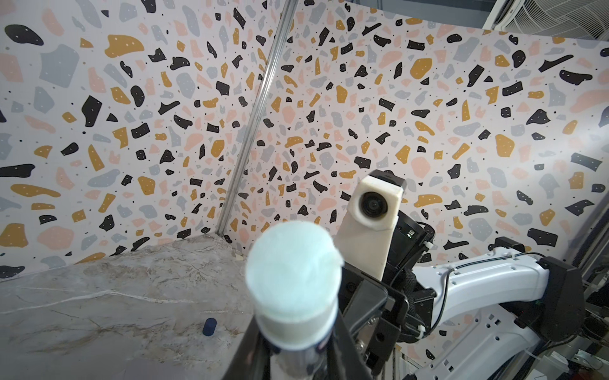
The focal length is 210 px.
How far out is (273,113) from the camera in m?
0.839

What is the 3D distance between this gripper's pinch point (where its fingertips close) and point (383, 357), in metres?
0.121

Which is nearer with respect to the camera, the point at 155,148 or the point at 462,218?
the point at 155,148

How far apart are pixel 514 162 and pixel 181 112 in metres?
0.933

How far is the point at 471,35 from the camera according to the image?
2.034 ft

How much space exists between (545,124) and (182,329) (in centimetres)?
100.9

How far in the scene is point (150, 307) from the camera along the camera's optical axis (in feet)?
1.587

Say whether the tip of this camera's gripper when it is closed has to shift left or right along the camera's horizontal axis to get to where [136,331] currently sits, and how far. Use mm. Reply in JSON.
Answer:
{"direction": "left", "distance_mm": 327}

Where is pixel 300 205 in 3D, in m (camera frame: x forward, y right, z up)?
(0.817, 0.001, -0.021)

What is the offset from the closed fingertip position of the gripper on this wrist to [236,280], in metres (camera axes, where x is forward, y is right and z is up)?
(0.587, -0.202, -0.188)

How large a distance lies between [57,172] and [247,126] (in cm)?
54.4

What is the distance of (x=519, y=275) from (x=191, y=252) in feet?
2.595

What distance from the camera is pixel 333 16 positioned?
74.3 cm

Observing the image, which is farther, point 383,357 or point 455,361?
point 455,361

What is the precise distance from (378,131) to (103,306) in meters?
0.841

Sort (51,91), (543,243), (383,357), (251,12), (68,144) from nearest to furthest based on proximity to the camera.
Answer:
(383,357), (51,91), (68,144), (543,243), (251,12)

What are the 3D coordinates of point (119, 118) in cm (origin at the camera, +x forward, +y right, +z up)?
(49.1, -41.7, 17.7)

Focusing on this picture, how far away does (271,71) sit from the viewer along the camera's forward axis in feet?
2.650

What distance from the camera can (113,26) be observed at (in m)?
0.426

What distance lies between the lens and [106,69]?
1.448 ft

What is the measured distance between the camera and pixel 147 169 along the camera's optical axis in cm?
59.1

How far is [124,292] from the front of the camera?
1.614 ft

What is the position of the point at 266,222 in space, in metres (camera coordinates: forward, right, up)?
(0.871, -0.137, -0.086)

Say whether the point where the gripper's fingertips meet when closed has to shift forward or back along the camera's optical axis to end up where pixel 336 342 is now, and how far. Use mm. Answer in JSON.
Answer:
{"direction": "back", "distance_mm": 23}

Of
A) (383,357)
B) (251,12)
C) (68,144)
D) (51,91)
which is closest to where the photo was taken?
(383,357)

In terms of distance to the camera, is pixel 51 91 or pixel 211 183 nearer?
pixel 51 91

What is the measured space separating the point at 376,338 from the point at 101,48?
2.132 ft
